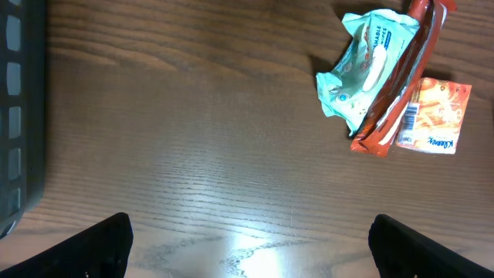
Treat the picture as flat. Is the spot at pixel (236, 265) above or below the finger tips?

below

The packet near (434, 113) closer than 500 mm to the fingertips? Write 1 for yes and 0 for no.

1

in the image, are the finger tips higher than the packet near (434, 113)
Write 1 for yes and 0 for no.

0

